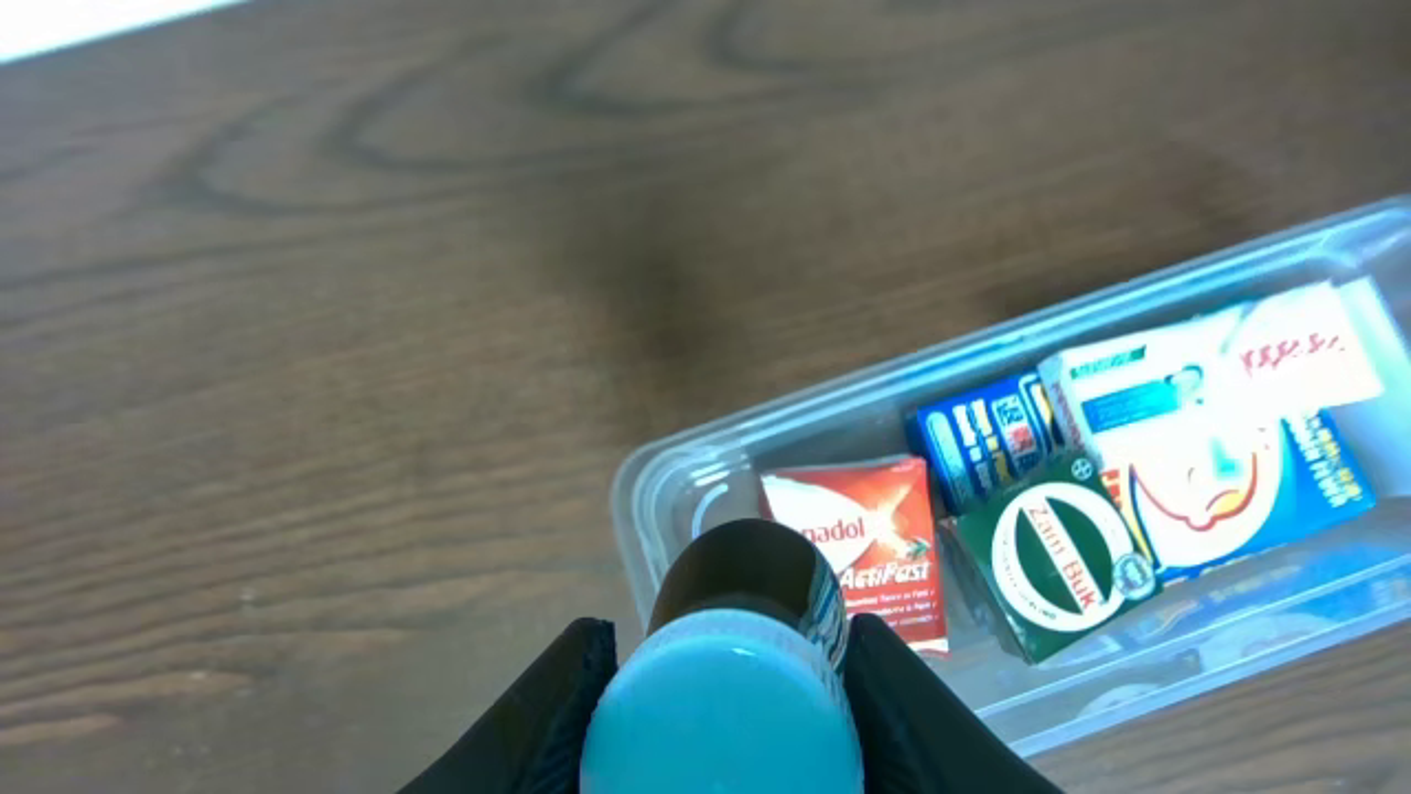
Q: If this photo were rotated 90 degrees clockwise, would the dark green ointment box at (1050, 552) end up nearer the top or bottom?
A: bottom
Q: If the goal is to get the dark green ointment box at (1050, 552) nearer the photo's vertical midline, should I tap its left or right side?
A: right
